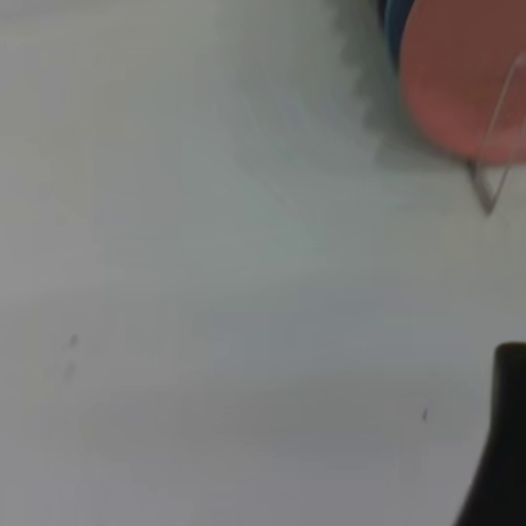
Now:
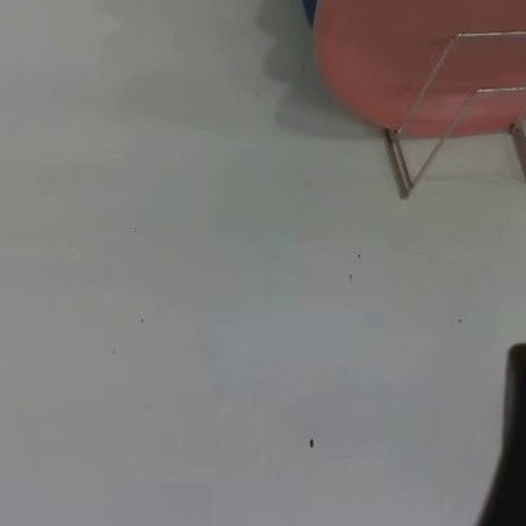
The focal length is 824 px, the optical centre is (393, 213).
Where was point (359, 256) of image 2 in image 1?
[453, 259]
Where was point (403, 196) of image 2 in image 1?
[486, 214]
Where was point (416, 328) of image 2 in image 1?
[508, 313]
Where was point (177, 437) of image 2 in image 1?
[311, 406]
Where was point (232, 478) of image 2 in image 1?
[359, 436]
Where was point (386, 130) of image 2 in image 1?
[468, 160]
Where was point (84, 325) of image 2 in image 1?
[231, 323]
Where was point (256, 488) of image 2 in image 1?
[381, 445]
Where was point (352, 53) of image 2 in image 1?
[432, 89]
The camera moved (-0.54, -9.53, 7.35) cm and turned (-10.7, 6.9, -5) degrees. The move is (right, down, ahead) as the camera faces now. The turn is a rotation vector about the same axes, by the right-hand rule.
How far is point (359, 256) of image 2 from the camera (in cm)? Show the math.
Same point in image 1: (453, 259)
Lens distortion: small
With the camera's turn undone = (453, 259) rotated by (10.7, -6.9, 5) degrees = (356, 105)
Disparity in y = 105 - 256 = -151 px
Pixels from centre = 105 - 213 = -108 px
Depth = (focal length * move down - pixels from centre * move ahead) / disparity = (824 * (-9.53) - (-108) * 7.35) / (-151) = (-7852.72 - (-793.8)) / (-151) = -7058.92 / (-151) = 46.7 cm
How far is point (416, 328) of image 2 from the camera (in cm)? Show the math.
Same point in image 1: (508, 313)
Lens distortion: small
With the camera's turn undone = (508, 313) rotated by (10.7, -6.9, 5) degrees = (405, 164)
Disparity in y = 164 - 328 = -164 px
Pixels from centre = 164 - 213 = -49 px
Depth = (focal length * move down - pixels from centre * move ahead) / disparity = (824 * (-9.53) - (-49) * 7.35) / (-164) = (-7852.72 - (-360.15)) / (-164) = -7492.57 / (-164) = 45.7 cm
